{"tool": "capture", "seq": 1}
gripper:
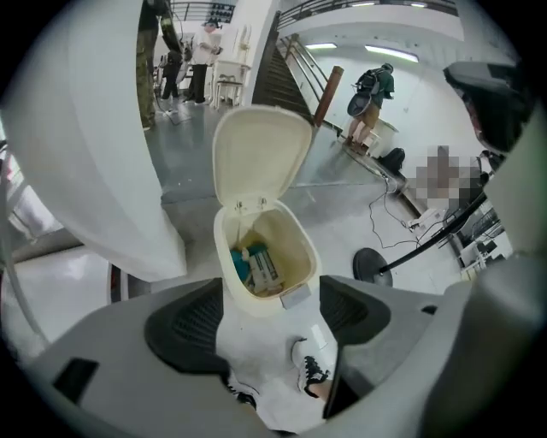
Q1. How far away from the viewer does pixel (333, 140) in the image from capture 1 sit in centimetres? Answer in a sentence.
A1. The z-distance from the camera to pixel (333, 140) in the image from capture 1 is 180.8 cm.

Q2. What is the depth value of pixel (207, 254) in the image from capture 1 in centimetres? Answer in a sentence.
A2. The distance between the lens and pixel (207, 254) in the image from capture 1 is 59.5 cm.

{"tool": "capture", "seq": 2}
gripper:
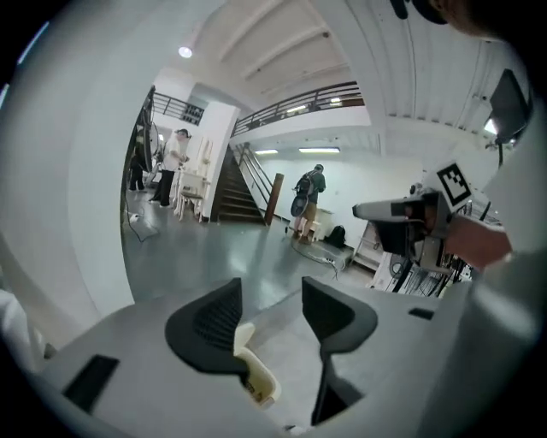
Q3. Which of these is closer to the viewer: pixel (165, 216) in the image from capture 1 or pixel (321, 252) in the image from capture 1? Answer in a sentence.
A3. Comparing pixel (165, 216) in the image from capture 1 with pixel (321, 252) in the image from capture 1, the nearer to the camera is pixel (165, 216) in the image from capture 1.

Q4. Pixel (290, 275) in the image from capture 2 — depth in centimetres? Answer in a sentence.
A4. The distance from the camera to pixel (290, 275) in the image from capture 2 is 126.2 cm.

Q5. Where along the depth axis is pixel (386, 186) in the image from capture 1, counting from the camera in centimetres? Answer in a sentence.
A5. The camera depth at pixel (386, 186) in the image from capture 1 is 125.0 cm.

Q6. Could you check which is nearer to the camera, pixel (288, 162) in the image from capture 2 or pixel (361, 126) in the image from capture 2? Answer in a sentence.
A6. From the camera's viewpoint, the closer of pixel (288, 162) in the image from capture 2 and pixel (361, 126) in the image from capture 2 is pixel (361, 126) in the image from capture 2.

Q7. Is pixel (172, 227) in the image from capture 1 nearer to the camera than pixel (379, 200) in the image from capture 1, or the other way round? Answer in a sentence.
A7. Of pixel (379, 200) in the image from capture 1 and pixel (172, 227) in the image from capture 1, the one in front from the camera's view is pixel (172, 227) in the image from capture 1.

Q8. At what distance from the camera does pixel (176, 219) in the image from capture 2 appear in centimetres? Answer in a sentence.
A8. From where the picture was taken, pixel (176, 219) in the image from capture 2 is about 180.6 cm away.

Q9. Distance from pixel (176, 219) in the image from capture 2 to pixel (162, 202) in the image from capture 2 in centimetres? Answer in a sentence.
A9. distance from pixel (162, 202) in the image from capture 2 to pixel (176, 219) in the image from capture 2 is roughly 75.9 cm

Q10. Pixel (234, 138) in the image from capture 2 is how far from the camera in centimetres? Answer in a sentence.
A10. Pixel (234, 138) in the image from capture 2 is at a depth of 496.5 cm.

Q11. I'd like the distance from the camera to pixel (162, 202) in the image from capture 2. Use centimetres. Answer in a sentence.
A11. The camera depth at pixel (162, 202) in the image from capture 2 is 209.4 cm.

